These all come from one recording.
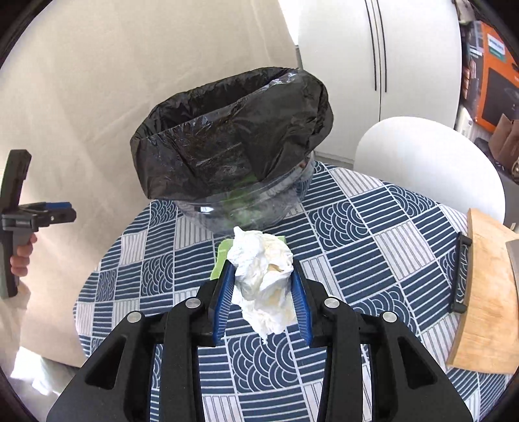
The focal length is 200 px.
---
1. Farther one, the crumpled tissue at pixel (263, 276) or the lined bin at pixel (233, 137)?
The lined bin.
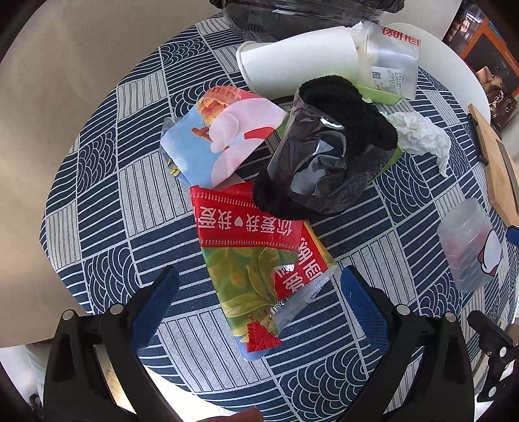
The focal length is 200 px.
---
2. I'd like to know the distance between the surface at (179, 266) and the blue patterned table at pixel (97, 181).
About 5 in.
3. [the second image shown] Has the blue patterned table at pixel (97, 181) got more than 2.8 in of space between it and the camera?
Yep.
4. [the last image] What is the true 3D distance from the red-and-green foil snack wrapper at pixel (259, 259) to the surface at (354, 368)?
About 5 in.
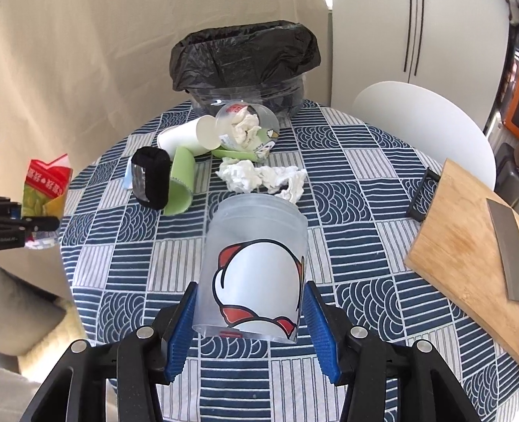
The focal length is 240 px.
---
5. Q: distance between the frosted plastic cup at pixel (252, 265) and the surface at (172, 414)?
About 8 in.
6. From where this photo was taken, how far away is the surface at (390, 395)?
About 6 in.
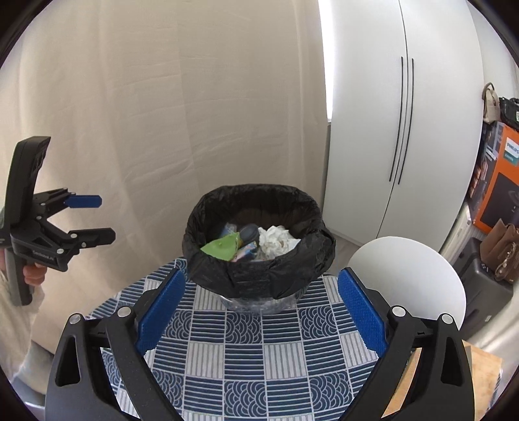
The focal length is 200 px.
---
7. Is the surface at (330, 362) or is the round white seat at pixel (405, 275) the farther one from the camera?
The round white seat at pixel (405, 275).
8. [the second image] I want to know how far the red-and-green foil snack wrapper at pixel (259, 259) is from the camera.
About 5 in.
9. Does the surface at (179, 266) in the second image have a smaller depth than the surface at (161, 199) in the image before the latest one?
Yep.
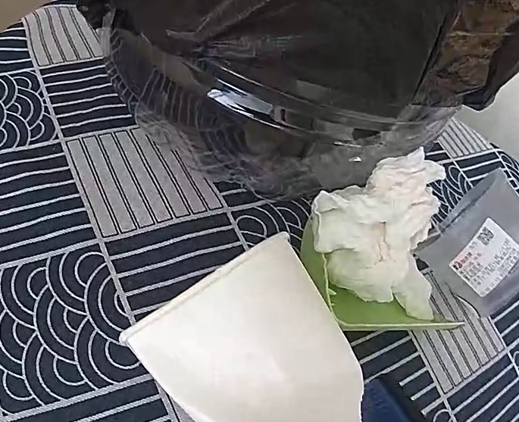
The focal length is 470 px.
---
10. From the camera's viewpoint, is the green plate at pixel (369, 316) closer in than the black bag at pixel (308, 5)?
Nope.
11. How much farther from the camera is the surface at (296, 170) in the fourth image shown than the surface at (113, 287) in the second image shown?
38 in.
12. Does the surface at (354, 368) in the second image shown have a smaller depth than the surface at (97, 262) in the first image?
Yep.
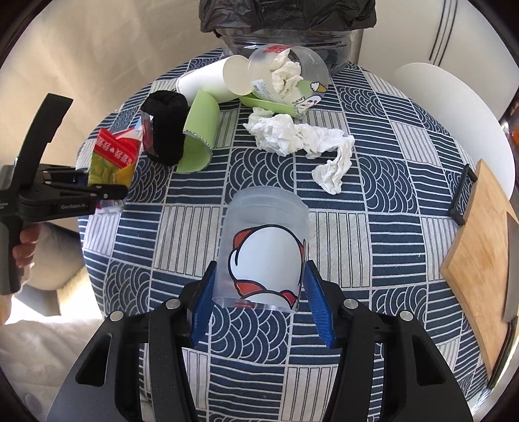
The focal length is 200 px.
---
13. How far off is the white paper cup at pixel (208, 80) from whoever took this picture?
About 7 in.
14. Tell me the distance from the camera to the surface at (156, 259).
About 7 in.
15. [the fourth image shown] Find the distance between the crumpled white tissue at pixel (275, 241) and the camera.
About 14 in.
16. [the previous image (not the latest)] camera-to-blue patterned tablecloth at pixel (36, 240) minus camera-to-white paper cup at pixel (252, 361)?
About 2 in.
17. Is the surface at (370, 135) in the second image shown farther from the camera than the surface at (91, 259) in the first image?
Nope.
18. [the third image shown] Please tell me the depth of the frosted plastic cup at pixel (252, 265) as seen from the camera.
About 4 in.
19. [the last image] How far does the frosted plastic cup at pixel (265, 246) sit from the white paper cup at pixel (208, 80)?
About 8 in.
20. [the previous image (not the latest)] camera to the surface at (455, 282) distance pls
About 10 in.
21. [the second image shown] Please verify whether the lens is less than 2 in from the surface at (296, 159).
Nope.
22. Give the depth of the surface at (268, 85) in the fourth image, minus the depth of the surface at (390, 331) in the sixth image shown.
26 in.
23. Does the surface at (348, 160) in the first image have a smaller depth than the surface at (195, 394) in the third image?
Nope.
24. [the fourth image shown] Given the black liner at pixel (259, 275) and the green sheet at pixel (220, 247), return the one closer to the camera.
The black liner.
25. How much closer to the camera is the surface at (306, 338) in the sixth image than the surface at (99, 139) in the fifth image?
5 in.
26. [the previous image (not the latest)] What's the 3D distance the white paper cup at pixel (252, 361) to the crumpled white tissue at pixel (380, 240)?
About 4 in.
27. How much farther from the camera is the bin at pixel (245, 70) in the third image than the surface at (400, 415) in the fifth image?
8 in.
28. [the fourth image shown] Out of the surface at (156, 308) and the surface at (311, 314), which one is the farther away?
The surface at (311, 314).
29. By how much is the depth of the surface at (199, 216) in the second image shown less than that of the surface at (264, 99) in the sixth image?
4 in.
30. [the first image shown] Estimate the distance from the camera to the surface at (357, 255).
About 9 in.
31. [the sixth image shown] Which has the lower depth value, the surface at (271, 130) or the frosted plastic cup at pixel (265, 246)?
The frosted plastic cup at pixel (265, 246).
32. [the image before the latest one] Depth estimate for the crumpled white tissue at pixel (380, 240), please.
About 9 in.
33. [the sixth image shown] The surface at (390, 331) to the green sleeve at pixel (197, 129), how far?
About 8 in.
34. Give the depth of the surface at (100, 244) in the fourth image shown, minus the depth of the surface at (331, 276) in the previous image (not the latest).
-3 in.
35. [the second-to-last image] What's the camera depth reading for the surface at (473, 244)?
About 10 in.
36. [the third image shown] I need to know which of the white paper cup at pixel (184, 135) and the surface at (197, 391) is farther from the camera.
The white paper cup at pixel (184, 135).
